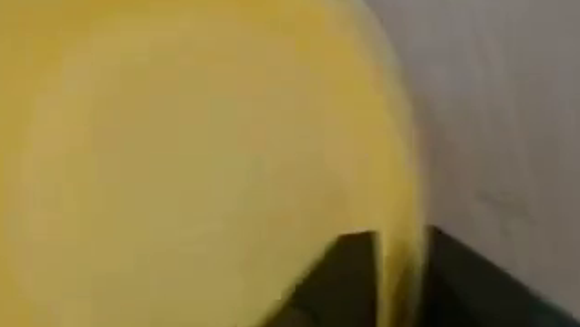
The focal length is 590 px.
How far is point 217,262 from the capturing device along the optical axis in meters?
0.14

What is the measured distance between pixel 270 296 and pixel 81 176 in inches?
2.06

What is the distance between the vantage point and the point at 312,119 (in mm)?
129

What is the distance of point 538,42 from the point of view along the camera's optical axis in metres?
0.13

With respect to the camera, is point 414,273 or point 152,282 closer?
point 414,273

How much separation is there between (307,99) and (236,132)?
18mm

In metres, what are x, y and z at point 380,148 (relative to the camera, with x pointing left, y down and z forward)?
(-0.019, -0.003, 0.121)

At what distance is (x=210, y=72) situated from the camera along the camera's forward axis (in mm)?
133

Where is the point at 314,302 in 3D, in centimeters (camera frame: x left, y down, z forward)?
(-0.3, 1.7, 7.4)

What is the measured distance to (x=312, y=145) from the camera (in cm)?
12.9

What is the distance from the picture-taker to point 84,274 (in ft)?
0.46

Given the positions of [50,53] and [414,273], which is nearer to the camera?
[414,273]

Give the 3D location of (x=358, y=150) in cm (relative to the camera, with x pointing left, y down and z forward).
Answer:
(-1.5, -0.3, 12.4)

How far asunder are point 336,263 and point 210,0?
69 mm

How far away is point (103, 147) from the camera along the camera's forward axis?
14.0 centimetres

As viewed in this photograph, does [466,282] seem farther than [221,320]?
No

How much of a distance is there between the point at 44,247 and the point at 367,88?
8.4 centimetres

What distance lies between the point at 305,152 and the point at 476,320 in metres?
0.07

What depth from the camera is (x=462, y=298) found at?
0.241 feet

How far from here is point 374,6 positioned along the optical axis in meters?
0.14

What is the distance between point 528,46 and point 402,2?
0.03 metres
